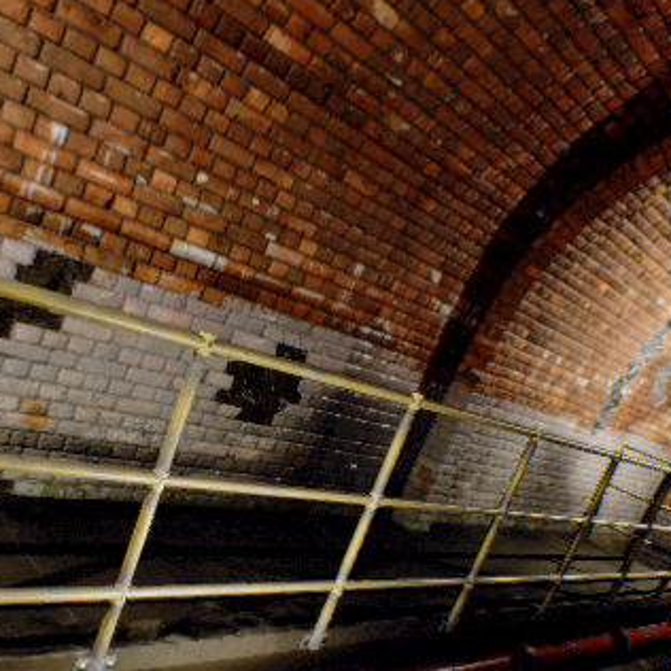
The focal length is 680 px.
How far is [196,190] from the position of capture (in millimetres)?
3656

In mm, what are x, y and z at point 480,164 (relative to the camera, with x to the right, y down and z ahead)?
(895, -1065, 4880)

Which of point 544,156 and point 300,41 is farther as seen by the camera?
point 544,156

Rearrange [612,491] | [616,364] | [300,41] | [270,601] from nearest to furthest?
1. [270,601]
2. [300,41]
3. [616,364]
4. [612,491]

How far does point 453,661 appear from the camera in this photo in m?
4.60

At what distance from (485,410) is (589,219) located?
182cm

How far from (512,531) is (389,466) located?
481 centimetres

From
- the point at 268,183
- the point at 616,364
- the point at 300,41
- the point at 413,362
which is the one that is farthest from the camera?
the point at 616,364

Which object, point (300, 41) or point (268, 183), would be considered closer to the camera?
point (300, 41)

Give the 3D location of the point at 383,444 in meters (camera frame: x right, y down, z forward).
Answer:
(0.35, 0.91, 5.54)

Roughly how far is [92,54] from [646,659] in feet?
26.6

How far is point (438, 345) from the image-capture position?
5606 mm

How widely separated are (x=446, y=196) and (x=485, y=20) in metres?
1.13

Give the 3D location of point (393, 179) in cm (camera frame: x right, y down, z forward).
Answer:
(32, -93, 454)

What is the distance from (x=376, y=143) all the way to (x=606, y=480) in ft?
9.23

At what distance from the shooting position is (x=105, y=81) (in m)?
3.14

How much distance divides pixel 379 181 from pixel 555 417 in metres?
3.97

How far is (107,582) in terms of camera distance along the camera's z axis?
281 cm

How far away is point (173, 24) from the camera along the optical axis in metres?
3.22

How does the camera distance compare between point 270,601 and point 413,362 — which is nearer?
point 270,601

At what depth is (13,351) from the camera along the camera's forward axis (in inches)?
125

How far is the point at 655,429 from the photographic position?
371 inches

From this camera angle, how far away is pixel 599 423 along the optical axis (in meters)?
8.21
